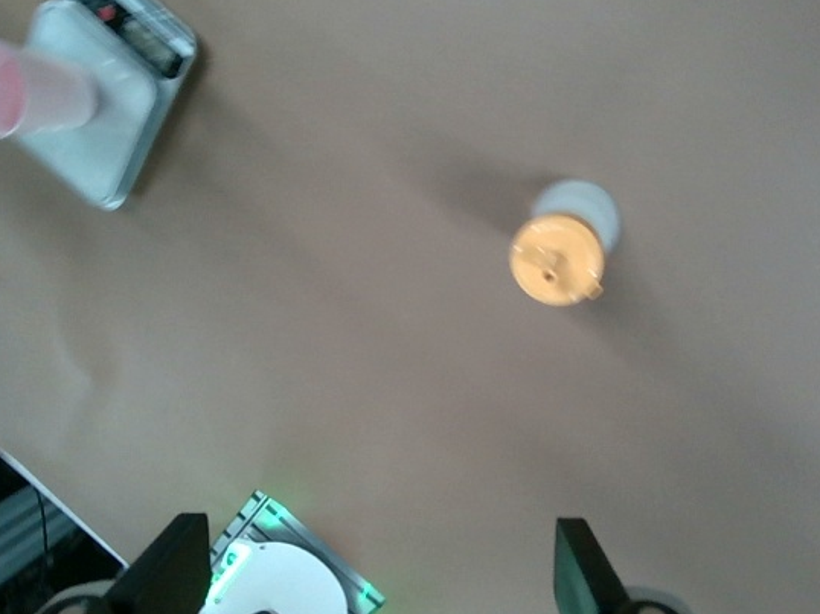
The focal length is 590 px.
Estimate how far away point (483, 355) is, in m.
0.548
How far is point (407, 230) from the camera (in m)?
0.535
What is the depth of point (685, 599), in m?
0.558
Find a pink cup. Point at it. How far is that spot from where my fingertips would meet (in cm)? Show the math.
Where the fingertips would meet: pixel (387, 529), depth ≈ 16.4 cm
Pink cup: pixel (11, 90), depth ≈ 47.7 cm
Forward = object depth − fingertip depth = 47.7 − 16.4 = 31.3 cm
Right of the fingertips ≈ -32.7 cm
Down from the fingertips ≈ -24.3 cm
Total distance = √(forward² + right² + down²) = √(31.3² + (-32.7)² + (-24.3)²) = 51.4 cm
